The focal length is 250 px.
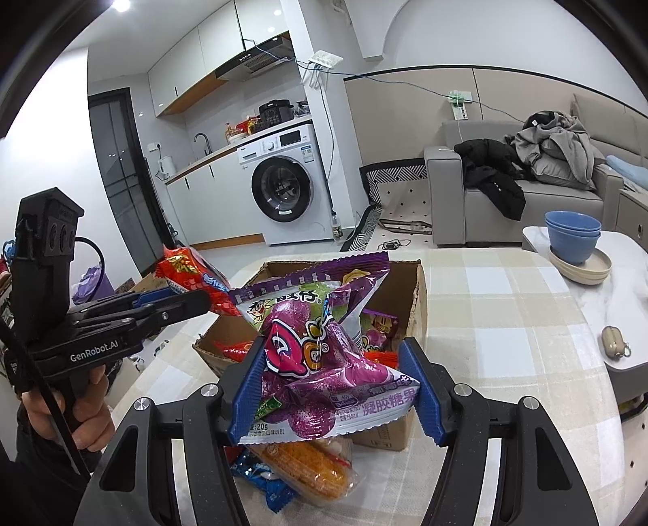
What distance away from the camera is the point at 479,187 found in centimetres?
115.6

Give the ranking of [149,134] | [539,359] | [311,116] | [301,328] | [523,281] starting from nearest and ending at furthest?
1. [301,328]
2. [539,359]
3. [523,281]
4. [311,116]
5. [149,134]

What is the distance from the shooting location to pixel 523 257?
1.342 feet

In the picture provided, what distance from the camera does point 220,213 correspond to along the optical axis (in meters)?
2.508

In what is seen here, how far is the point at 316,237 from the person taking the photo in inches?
85.65

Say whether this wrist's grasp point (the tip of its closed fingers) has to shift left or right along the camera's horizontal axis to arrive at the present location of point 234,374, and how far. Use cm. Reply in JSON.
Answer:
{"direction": "left", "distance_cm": 4.0}

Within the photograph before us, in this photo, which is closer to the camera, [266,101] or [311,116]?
[311,116]

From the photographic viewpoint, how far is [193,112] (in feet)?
7.960

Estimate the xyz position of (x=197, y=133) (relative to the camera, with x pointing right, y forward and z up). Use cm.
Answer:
(-190.8, 259.6, 203.4)

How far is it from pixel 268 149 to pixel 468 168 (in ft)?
5.152

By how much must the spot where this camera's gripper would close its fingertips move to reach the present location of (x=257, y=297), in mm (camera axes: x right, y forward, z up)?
(-44, 4, 27)

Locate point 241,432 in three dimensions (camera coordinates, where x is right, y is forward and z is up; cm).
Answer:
(-3.2, 6.8, -5.1)

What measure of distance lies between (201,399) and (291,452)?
131 mm

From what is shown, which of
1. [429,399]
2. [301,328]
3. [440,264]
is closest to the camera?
[429,399]

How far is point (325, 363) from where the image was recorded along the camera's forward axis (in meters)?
0.113

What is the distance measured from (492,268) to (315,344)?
42.9 centimetres

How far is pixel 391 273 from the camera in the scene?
0.291m

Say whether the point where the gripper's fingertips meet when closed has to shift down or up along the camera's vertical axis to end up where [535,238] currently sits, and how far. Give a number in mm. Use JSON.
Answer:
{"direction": "up", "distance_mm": 177}

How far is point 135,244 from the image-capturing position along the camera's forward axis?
2.218 m

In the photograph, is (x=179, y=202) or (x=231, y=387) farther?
(x=179, y=202)

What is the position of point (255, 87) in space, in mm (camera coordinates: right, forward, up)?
(-918, 2094, 2214)

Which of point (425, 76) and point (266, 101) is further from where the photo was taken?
point (266, 101)

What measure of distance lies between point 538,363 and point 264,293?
1.052 ft

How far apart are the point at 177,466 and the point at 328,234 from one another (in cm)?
201.5

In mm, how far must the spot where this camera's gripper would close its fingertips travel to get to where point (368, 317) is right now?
144

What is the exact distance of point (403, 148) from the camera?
2.274 meters

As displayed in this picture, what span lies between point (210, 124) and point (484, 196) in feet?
10.544
